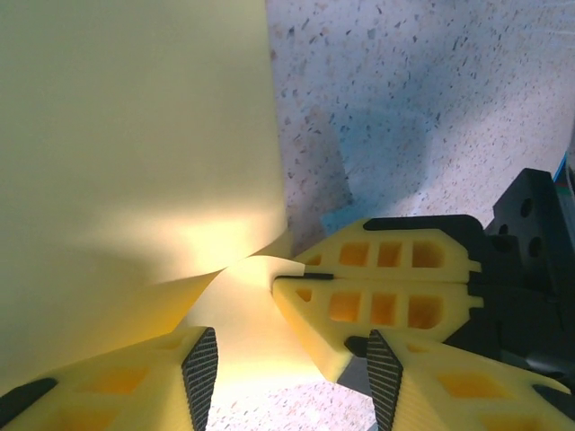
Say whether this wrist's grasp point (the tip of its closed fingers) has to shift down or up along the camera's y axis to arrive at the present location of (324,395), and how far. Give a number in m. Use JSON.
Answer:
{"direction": "down", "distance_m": 0.078}

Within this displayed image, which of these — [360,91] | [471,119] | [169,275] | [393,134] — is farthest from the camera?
[471,119]

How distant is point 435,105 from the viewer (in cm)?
16.3

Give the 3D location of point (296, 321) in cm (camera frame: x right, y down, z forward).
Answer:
(0.3, 3.6, 11.7)

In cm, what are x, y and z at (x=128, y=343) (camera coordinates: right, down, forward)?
(-4.5, 3.6, 9.8)

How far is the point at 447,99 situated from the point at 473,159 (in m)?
0.074

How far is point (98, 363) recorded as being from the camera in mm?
68

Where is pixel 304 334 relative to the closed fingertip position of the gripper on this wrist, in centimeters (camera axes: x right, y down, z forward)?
(0.4, 0.5, 2.2)

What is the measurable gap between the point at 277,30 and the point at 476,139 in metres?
0.173

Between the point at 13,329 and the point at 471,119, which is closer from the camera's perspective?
the point at 13,329

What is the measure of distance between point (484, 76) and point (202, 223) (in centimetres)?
17.6

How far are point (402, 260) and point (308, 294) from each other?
33 mm

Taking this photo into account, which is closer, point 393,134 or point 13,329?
point 13,329

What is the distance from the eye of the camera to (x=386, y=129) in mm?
143

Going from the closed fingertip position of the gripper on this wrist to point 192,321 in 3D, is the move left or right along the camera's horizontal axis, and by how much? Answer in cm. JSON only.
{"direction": "left", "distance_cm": 3.1}

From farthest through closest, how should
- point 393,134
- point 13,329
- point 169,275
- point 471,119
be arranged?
1. point 471,119
2. point 393,134
3. point 169,275
4. point 13,329

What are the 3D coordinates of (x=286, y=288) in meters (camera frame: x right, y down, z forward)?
(0.000, 0.025, 0.120)

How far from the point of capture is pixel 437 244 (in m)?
0.115

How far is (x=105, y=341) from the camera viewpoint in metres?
0.093

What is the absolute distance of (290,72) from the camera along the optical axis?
98 mm

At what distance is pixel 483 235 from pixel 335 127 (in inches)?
2.39

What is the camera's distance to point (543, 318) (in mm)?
91

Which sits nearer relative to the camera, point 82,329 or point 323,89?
point 82,329

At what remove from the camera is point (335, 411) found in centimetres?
24.1

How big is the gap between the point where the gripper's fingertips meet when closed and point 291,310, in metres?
0.024

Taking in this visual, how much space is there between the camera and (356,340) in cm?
10.1
